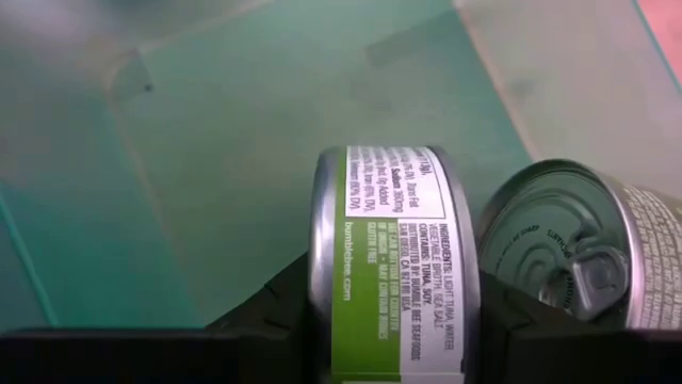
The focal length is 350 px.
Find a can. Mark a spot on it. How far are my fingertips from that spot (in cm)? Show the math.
Where the fingertips would meet: at (376, 255), depth ≈ 11.0 cm
Can: at (394, 294), depth ≈ 6.4 cm
Forward = object depth - fingertip depth = 6.4 - 11.0 = -4.6 cm
Right of the fingertips ≈ -0.1 cm
Down from the fingertips ≈ -0.1 cm
Distance = √(forward² + right² + down²) = √((-4.6)² + (-0.1)² + (-0.1)²) = 4.6 cm
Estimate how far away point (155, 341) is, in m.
0.035
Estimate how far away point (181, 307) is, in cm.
15.0
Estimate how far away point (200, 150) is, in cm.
15.5
